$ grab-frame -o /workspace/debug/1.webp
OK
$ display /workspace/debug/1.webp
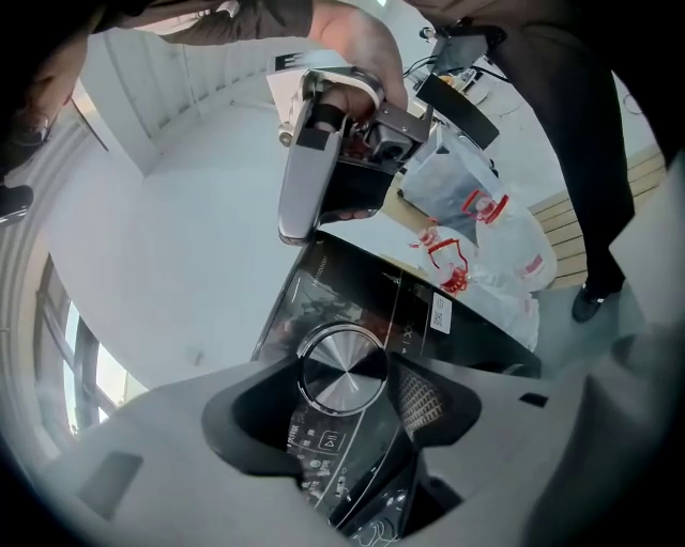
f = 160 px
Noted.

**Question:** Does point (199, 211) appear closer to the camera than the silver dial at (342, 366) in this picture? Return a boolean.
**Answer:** false

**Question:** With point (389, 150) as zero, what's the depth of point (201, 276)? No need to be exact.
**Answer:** Seen from the camera, point (201, 276) lies further off than point (389, 150) by about 0.59 m.

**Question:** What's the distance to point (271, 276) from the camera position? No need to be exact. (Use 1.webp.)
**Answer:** From the lens, point (271, 276) is about 0.84 m away.

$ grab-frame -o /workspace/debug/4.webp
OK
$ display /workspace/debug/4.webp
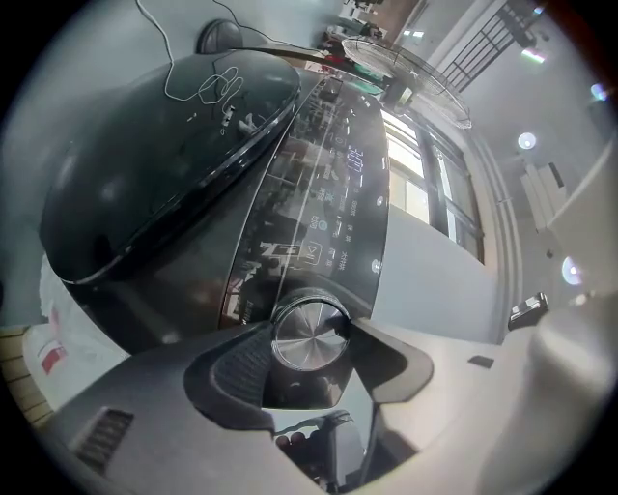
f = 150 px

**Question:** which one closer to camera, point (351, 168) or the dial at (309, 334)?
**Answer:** For point (351, 168) versus the dial at (309, 334), closer to the camera is the dial at (309, 334).

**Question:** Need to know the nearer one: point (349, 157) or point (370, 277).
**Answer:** When point (349, 157) and point (370, 277) are compared by distance to the camera, the closer is point (370, 277).

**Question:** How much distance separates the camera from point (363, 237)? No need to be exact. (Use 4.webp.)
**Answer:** The distance between the lens and point (363, 237) is 0.12 m.

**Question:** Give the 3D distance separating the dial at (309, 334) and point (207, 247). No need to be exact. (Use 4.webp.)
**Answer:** The actual distance between the dial at (309, 334) and point (207, 247) is close to 0.10 m.

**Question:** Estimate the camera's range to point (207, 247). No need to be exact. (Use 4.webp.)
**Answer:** The distance from the camera to point (207, 247) comes out to 0.10 m.

